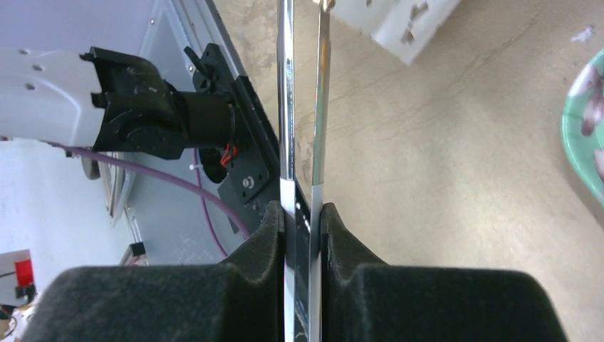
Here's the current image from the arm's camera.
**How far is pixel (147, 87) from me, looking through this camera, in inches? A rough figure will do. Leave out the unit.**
11

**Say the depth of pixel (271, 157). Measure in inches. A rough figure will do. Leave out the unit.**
13

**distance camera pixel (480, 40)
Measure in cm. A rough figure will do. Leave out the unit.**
18

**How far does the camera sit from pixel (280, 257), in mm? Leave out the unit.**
100

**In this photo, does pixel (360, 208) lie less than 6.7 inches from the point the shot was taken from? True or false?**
False.

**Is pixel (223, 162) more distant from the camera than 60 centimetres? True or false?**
False.

